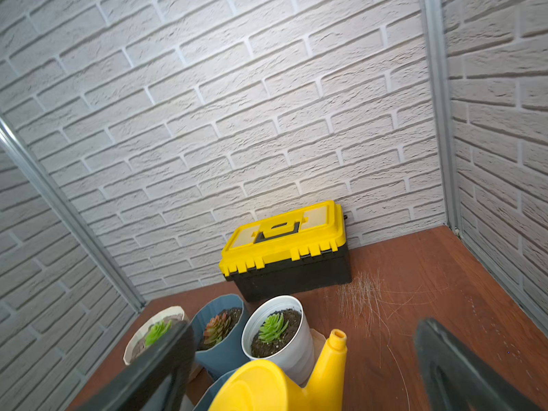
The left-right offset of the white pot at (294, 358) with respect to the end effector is 2.3 cm to the left.
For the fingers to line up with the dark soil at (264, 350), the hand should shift 8.3 cm to the left.
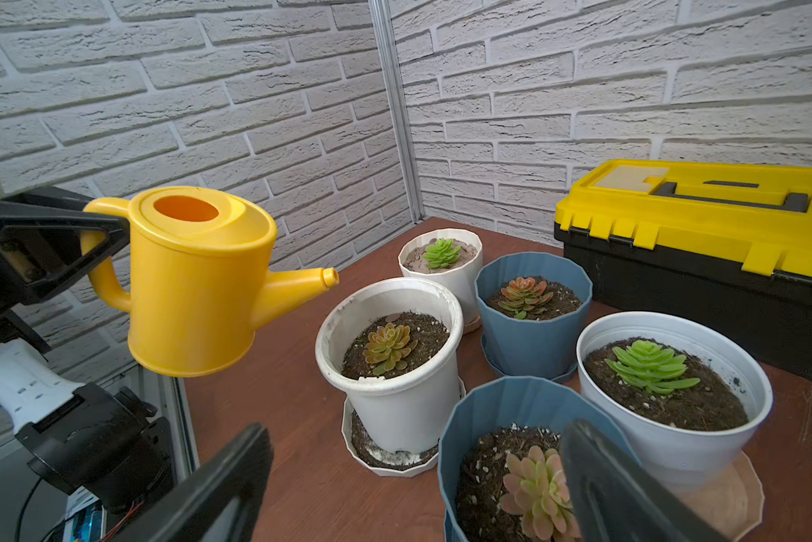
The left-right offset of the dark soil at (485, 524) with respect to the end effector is 5.0 cm to the right.
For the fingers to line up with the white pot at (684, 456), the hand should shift 19.5 cm to the right.
